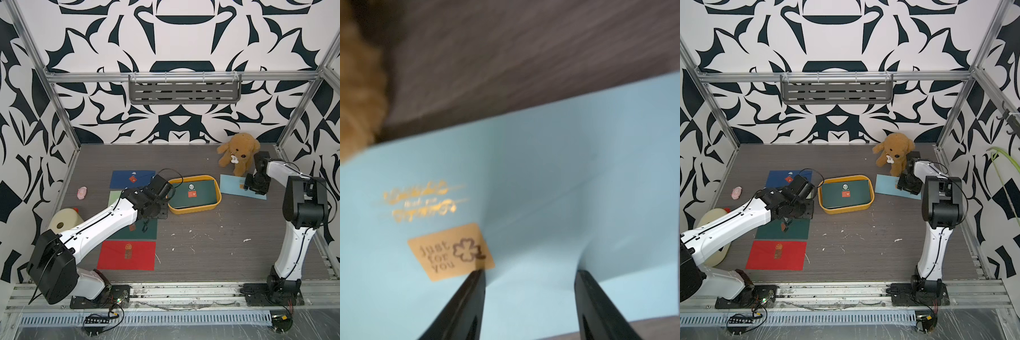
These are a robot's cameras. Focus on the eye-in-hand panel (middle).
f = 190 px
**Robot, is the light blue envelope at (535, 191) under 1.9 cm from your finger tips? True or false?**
false

